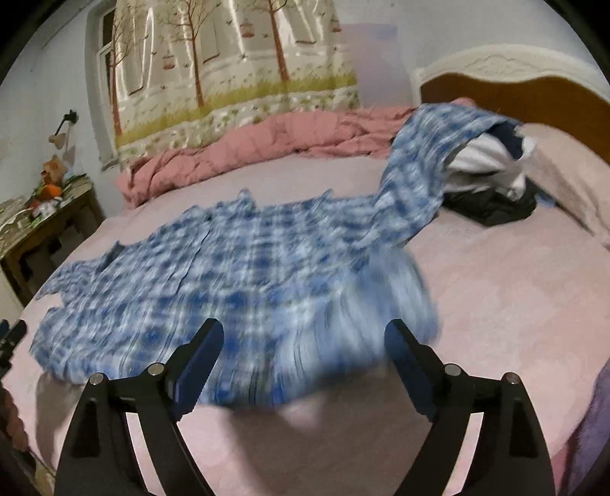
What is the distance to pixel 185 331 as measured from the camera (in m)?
0.21

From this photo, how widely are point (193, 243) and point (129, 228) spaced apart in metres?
0.49

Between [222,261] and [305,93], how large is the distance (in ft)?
3.98

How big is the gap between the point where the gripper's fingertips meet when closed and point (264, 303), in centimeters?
12.1

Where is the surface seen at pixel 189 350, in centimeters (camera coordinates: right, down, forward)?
(-4.5, 3.7, 8.0)

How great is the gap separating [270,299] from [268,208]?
314 mm

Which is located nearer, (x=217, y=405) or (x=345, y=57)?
(x=217, y=405)

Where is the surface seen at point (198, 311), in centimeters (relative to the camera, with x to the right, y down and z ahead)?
(-12.1, 6.1, 24.6)

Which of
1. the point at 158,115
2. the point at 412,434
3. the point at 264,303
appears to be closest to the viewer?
the point at 412,434

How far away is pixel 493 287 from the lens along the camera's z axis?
0.625 feet

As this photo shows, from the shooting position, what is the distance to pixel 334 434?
122mm

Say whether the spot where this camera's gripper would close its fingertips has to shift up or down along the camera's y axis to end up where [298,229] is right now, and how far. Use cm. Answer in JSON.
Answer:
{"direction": "up", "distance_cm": 8.3}

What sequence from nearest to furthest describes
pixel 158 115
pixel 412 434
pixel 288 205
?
pixel 412 434
pixel 288 205
pixel 158 115

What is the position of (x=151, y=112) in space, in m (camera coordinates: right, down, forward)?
(-0.912, -0.861, 0.981)

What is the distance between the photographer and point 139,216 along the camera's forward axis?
766mm

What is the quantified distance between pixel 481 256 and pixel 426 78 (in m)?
1.42

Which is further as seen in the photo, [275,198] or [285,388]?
[275,198]

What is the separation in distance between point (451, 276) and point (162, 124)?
1547 mm

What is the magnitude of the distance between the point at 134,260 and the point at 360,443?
1.748 ft

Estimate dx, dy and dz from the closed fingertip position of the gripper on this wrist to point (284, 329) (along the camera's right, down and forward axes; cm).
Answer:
(-1.8, 2.7, 7.2)

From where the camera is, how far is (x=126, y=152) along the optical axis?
1022 millimetres

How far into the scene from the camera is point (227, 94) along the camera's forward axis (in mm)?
1013

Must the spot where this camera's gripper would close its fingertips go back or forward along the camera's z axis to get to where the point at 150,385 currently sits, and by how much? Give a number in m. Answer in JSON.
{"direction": "back", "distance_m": 0.072}

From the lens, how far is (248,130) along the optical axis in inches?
40.26

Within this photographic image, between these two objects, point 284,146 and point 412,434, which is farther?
point 284,146

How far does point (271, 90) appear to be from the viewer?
1053mm

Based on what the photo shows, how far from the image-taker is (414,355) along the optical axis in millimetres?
79
